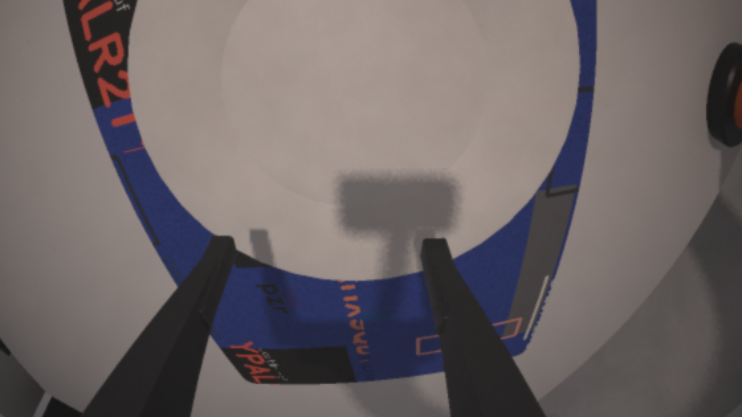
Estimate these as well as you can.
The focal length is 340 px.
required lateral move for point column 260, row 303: left
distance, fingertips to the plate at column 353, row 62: 9 centimetres
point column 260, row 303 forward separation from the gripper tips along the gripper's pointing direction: 5 centimetres
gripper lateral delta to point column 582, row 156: 16 centimetres to the right
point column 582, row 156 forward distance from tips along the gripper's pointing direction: 6 centimetres
